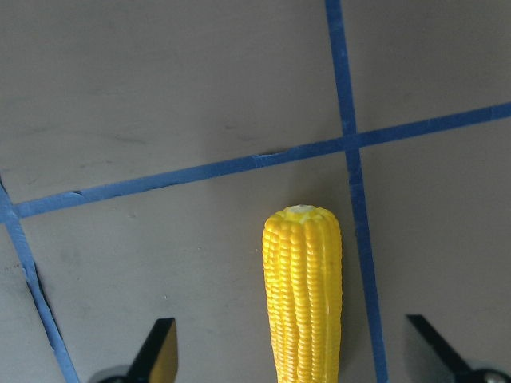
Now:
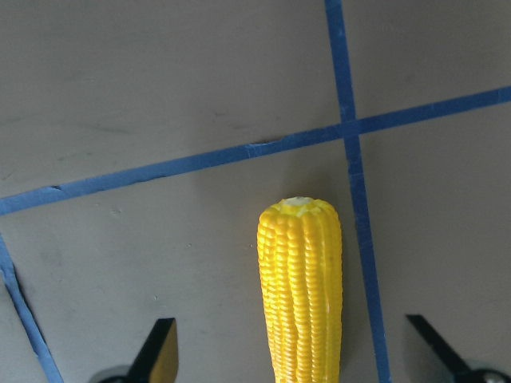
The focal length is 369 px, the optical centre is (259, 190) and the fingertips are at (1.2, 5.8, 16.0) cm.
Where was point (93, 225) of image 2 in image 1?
[109, 228]
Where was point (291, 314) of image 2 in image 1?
[293, 315]
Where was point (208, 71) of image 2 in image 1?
[220, 87]
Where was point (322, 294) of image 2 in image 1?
[323, 296]
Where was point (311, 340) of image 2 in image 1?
[312, 339]
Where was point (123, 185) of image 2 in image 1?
[139, 191]
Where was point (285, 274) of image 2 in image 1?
[288, 277]
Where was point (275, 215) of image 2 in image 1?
[280, 221]
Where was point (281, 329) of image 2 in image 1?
[283, 328]
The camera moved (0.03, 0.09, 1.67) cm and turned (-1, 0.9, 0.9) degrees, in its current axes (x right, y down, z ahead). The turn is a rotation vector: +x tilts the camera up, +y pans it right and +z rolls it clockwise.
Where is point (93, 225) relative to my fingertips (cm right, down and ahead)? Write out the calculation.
In image 1: (109, 228)
Lens distortion: small, but the point shifts too little to triangulate reliably
Depth by eye ≈ 24.0 cm
Right of the camera = (x − centre x) × depth ÷ focal length = (93 − 259) × 24.0 ÷ 369 = -10.8 cm
Down from the camera = (y − centre y) × depth ÷ focal length = (225 − 190) × 24.0 ÷ 369 = 2.3 cm
From the fingertips = (right, down, depth) − fingertips = (-10.8, 2.3, 24.0) − (1.2, 5.8, 16.0) = (-12.0, -3.5, 8.0) cm
Between the fingers? no
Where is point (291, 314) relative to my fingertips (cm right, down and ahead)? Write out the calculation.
In image 1: (293, 315)
Lens distortion: small
Without the rotation = (293, 315) rotated by (1, -0.9, -0.9) degrees = (289, 307)
Disparity in y = 307 − 314 = -7 px, too small to triangulate
Depth by eye ≈ 21.7 cm
Right of the camera = (x − centre x) × depth ÷ focal length = (291 − 259) × 21.7 ÷ 369 = 1.9 cm
Down from the camera = (y − centre y) × depth ÷ focal length = (314 − 190) × 21.7 ÷ 369 = 7.3 cm
From the fingertips = (right, down, depth) − fingertips = (1.9, 7.3, 21.7) − (1.2, 5.8, 16.0) = (0.7, 1.5, 5.7) cm
Between the fingers? no
